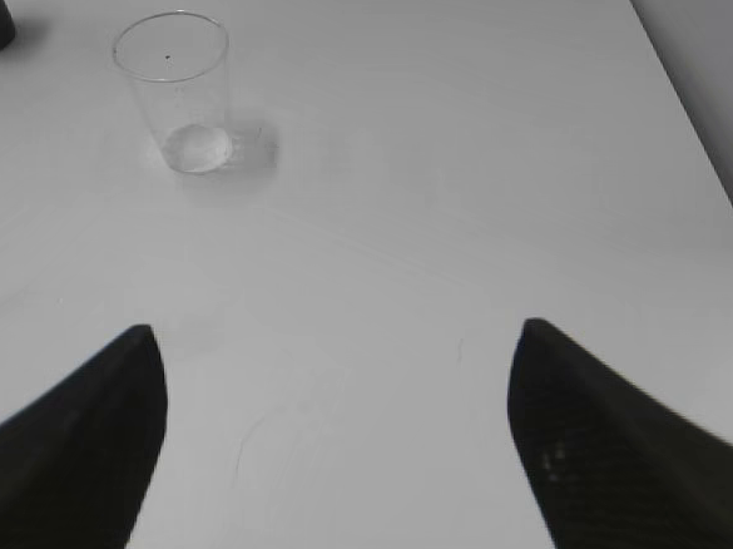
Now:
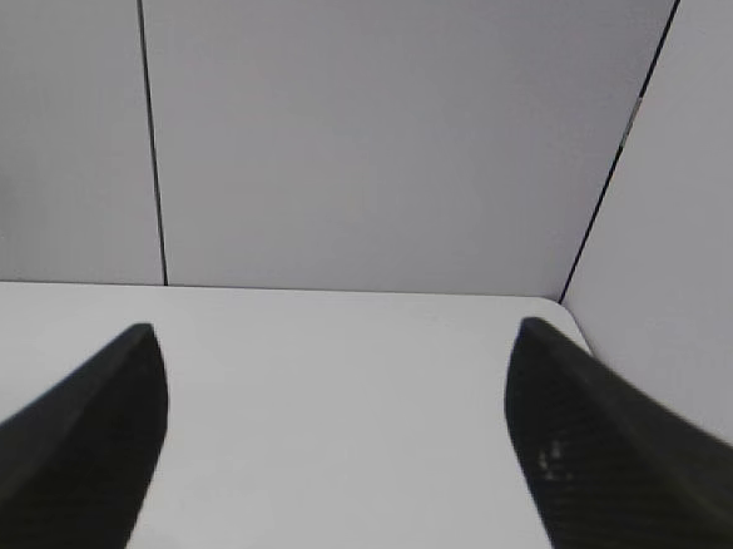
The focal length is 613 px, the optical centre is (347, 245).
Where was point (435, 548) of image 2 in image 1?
[470, 116]
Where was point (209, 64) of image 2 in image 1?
out of view
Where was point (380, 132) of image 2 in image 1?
out of view
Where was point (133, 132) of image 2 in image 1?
out of view
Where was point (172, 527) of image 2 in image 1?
[261, 103]
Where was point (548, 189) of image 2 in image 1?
out of view
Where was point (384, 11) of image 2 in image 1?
out of view
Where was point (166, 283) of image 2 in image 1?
out of view
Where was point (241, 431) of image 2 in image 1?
[309, 48]
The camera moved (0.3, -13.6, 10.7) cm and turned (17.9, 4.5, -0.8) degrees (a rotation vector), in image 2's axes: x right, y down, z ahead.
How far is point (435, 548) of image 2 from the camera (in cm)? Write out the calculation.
Same point in image 1: (470, 116)
Lens distortion: small
Corrected for the turn = (470, 116) rotated by (-17.9, -4.5, 0.8) degrees = (419, 311)
Shift in y = 311 - 548 = -237 px
Pixels from centre = 311 - 245 = 66 px
Depth = (focal length * move down - pixels from centre * move ahead) / shift = (613 * (-13.6) - 66 * 10.7) / (-237) = (-8336.8 - 706.2) / (-237) = -9043 / (-237) = 38.2 cm
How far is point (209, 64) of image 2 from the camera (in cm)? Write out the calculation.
Same point in image 1: out of view, so can't triangulate
Estimated depth ~ 47.5 cm
